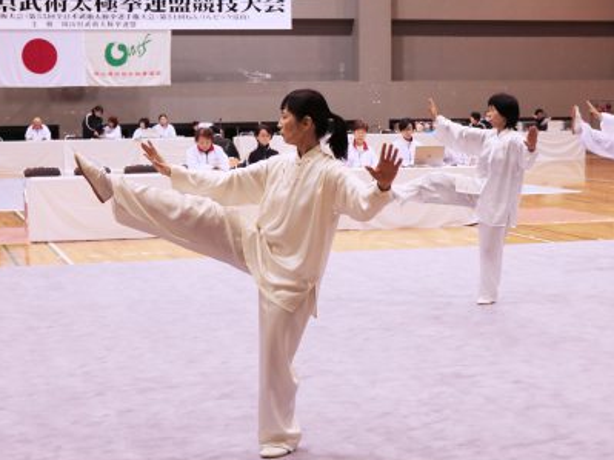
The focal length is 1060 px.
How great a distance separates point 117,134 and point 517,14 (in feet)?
39.2

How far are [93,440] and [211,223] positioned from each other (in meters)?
1.21

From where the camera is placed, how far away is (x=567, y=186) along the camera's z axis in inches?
735

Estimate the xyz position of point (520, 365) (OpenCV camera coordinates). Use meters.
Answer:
(1.28, 0.81, 6.33)

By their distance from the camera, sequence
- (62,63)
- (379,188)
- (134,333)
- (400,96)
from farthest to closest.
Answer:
(400,96) → (62,63) → (134,333) → (379,188)

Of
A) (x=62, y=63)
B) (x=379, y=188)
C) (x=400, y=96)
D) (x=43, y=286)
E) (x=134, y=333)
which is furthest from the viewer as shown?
(x=400, y=96)

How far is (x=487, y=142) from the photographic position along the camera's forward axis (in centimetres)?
842

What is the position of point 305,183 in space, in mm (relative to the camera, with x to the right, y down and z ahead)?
(-7, -198, 4541)

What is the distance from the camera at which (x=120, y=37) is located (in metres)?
23.5

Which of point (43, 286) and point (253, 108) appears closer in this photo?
point (43, 286)

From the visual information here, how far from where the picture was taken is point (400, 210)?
13563mm

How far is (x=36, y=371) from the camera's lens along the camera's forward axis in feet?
20.5

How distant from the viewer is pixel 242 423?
5.18 meters

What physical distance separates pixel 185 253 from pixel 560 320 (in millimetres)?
4887

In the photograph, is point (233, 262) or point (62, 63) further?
point (62, 63)

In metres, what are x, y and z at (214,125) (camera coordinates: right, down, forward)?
(-2.21, -2.51, 25.34)

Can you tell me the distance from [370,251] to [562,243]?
2.15m

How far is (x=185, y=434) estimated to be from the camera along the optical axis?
4972 millimetres

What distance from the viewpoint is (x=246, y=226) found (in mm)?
4661

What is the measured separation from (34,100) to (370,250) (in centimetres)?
1566

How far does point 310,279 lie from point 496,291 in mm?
4044

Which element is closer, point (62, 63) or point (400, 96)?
point (62, 63)

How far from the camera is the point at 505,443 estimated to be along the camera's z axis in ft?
15.7
